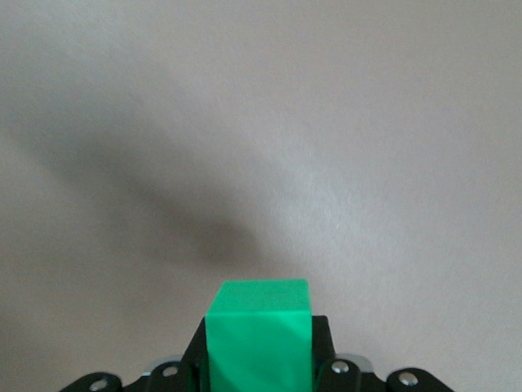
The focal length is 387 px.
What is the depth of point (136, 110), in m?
0.24
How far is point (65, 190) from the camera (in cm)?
23.4
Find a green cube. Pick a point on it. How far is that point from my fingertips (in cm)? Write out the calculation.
Where the fingertips would meet: pixel (264, 336), depth ~ 16.4 cm
Green cube: pixel (260, 349), depth ~ 12.9 cm
Forward = object depth - fingertip depth = 12.9 - 16.4 = -3.5 cm
Right of the fingertips ~ 0.1 cm
Down from the fingertips ~ -0.8 cm
Total distance = sqrt(forward**2 + right**2 + down**2) = sqrt((-3.5)**2 + 0.1**2 + (-0.8)**2) = 3.6 cm
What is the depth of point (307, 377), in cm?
12.9
